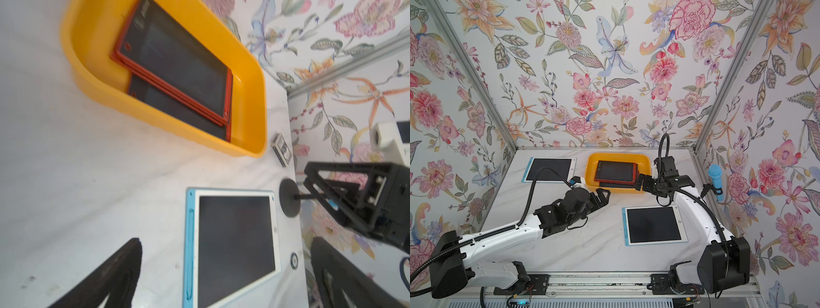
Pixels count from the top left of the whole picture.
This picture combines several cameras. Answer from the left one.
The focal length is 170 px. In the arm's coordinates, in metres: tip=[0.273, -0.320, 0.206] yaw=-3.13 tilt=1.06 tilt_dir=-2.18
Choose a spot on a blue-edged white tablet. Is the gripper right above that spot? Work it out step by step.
Blue-edged white tablet: at (234, 240)
Spot straight below the gripper: (120, 227)
Gap right in the image ≈ 0.213 m
Gap up in the image ≈ -0.035 m
Image right, in the arm's axes = (cos(yaw), sin(yaw)) = (cos(-3.13), sin(-3.13)) = (-1.000, -0.012)
Image up, in the arm's axes = (-sin(yaw), cos(yaw)) = (0.012, -1.000)
Move = gap right × image right + gap up × image up = 0.213 × (-1.000, -0.012) + (-0.035) × (0.012, -1.000) = (-0.213, 0.032) m
Target = tip + move = (0.273, -0.320) + (-0.213, 0.032) = (0.060, -0.288) m
Distance to move = √((-0.213)² + 0.032²) = 0.215 m
Lined up (within 0.02 m)? 0.215 ≥ 0.02, so no
